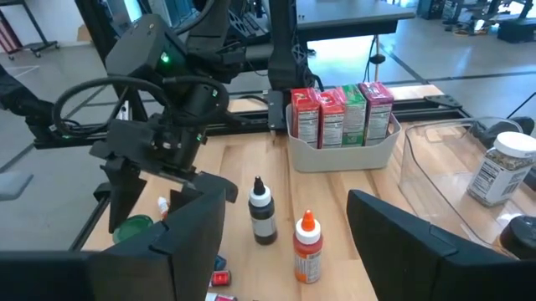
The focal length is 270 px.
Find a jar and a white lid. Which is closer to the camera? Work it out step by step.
Jar: at (507, 163), depth: about 36.0 cm
White lid: at (307, 237), depth: about 29.6 cm
Depths: 29.6 < 36.0
Closer to the camera: white lid
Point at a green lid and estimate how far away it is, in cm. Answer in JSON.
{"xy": [136, 222], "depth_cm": 31.2}
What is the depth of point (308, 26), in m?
0.86
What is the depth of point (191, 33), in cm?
34.2
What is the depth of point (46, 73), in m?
3.64
